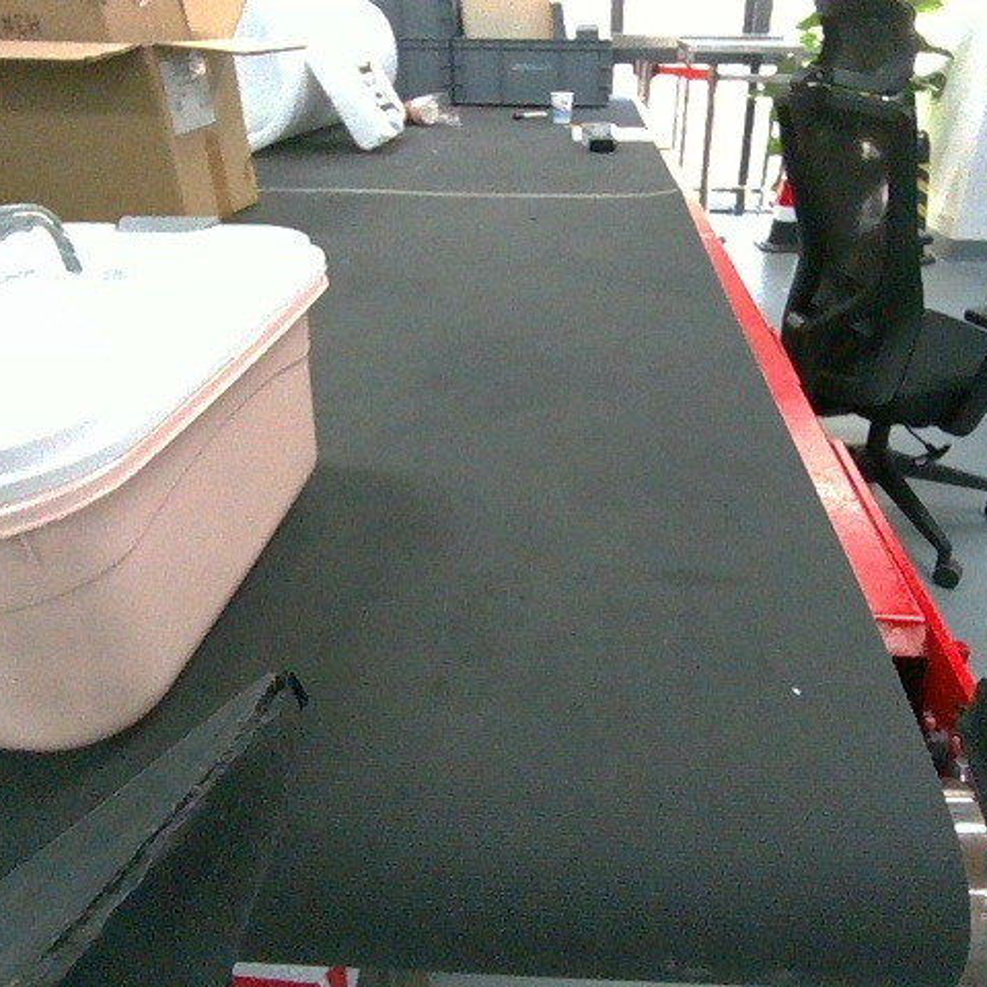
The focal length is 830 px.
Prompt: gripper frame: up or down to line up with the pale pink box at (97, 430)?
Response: Down

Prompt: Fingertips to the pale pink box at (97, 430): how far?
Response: 266 mm

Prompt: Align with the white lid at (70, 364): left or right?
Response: Left

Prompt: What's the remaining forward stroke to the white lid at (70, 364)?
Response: 240 mm

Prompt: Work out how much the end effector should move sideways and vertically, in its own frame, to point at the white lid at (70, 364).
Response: 208 mm to the left; 44 mm down

